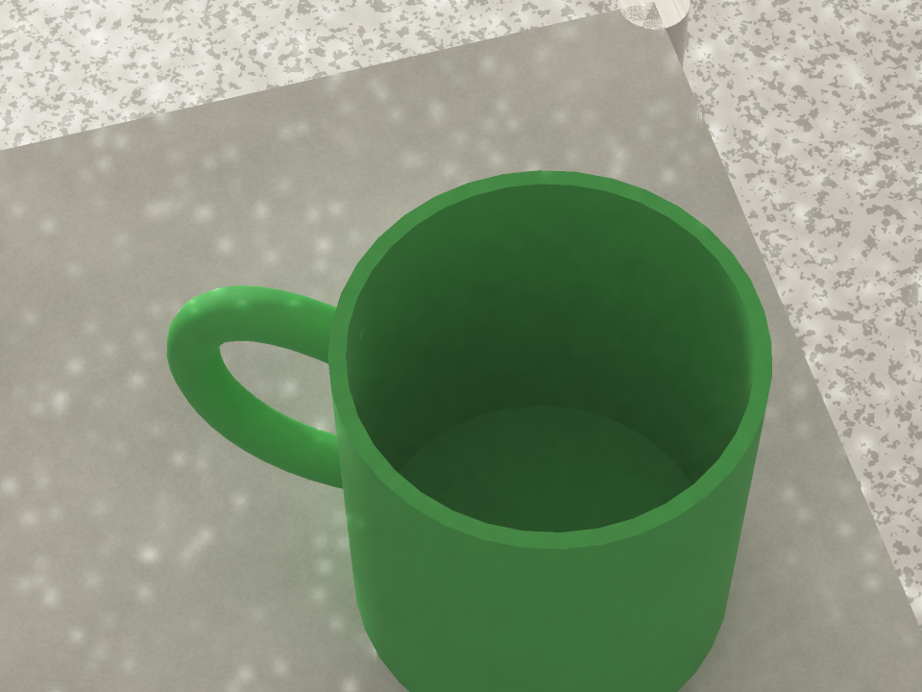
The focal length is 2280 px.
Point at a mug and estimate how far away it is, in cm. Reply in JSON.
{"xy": [521, 421], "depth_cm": 46.9}
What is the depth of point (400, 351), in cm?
42.8
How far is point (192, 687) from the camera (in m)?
0.443
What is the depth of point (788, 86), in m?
1.336
